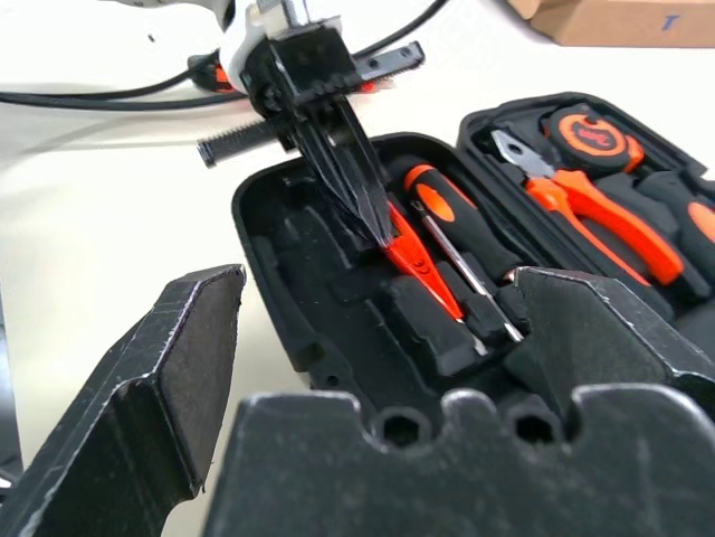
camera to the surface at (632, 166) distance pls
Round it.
about 29 centimeters
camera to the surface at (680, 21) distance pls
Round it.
about 42 centimeters
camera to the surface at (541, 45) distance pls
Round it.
about 41 centimeters
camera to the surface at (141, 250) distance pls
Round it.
about 23 centimeters
